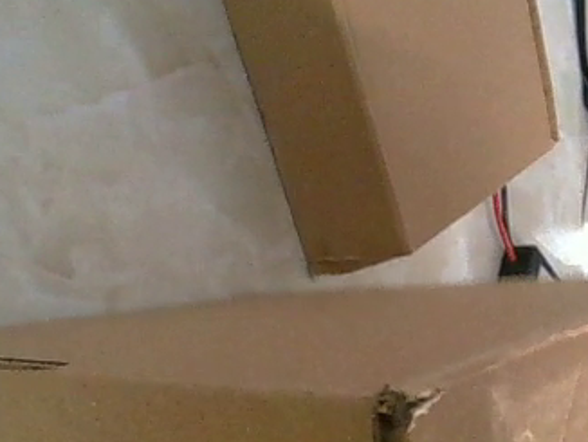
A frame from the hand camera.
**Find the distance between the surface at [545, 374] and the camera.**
Maybe 3.9 inches.

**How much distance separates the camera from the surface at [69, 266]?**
Depth: 8.7 inches.

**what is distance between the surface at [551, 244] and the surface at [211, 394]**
Straight line: 16.8 inches.

